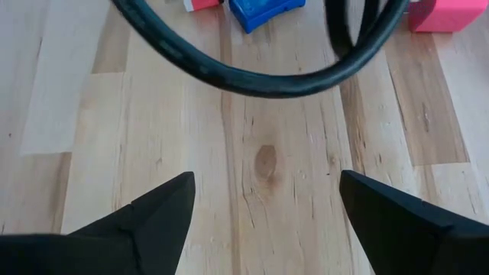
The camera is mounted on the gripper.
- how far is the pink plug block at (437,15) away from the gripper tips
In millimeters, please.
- 199 millimeters.
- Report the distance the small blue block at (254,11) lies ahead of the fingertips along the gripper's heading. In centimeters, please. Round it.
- Roughly 14 centimeters.
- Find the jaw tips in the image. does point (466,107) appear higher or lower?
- Higher.
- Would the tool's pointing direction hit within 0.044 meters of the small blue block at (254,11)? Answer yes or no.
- no
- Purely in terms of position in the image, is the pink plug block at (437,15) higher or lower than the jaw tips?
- Higher.
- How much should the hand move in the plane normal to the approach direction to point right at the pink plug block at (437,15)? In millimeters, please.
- Right: 138 millimeters / up: 79 millimeters.
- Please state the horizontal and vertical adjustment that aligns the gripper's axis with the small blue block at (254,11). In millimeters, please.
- Left: 7 millimeters / up: 83 millimeters.
